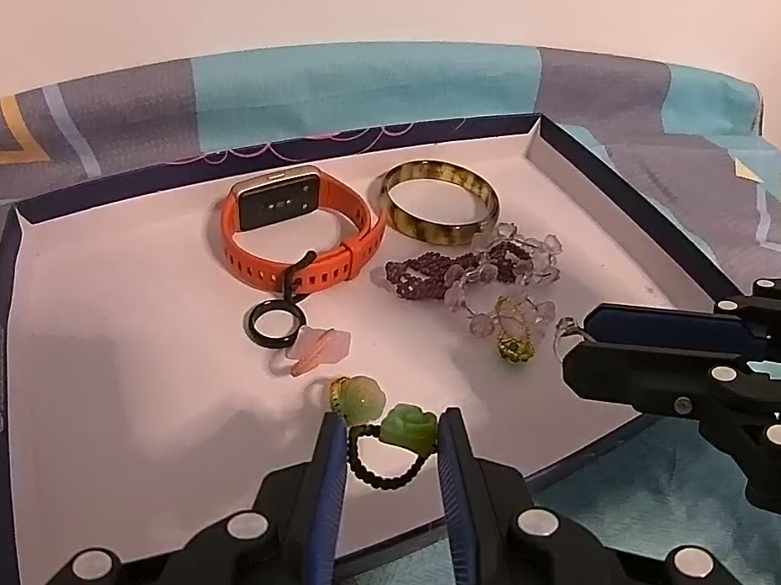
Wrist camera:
<question>width of the orange watch?</question>
<answer>6.7 cm.</answer>
<question>Tell me how far into the scene the orange watch sits, measured from the camera.</question>
<answer>23.0 cm.</answer>
